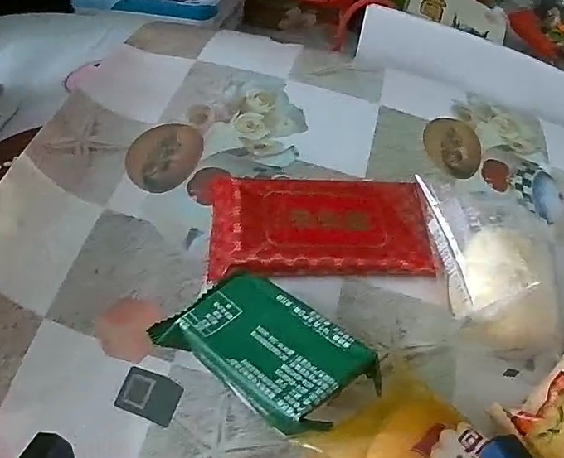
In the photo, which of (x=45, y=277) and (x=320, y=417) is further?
(x=45, y=277)

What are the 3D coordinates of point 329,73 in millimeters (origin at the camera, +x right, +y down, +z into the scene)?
(32, -107, 337)

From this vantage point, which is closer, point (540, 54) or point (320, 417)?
point (320, 417)

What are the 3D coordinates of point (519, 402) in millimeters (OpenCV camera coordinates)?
(113, 79, 212)

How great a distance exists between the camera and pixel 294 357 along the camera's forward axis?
0.581 ft

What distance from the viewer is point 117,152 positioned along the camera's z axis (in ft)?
0.894

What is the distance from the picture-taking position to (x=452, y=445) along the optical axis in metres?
0.158

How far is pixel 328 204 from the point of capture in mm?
257

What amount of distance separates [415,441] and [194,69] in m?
0.263

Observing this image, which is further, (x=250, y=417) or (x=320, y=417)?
(x=250, y=417)

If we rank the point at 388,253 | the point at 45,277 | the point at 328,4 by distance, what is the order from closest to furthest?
1. the point at 45,277
2. the point at 388,253
3. the point at 328,4

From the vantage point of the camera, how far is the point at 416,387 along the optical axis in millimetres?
183

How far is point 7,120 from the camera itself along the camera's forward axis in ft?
0.964

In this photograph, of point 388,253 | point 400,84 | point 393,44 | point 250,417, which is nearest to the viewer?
point 250,417

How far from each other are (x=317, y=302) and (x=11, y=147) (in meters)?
0.204

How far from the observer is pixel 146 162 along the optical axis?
0.272m

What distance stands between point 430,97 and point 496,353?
0.618 ft

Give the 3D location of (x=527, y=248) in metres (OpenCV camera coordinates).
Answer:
(0.112, 0.006, 0.215)

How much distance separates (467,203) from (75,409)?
19.2cm

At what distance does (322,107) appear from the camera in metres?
0.314

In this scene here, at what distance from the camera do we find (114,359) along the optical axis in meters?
0.204

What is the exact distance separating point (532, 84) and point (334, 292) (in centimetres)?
25.7

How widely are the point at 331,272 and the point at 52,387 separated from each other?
137 mm
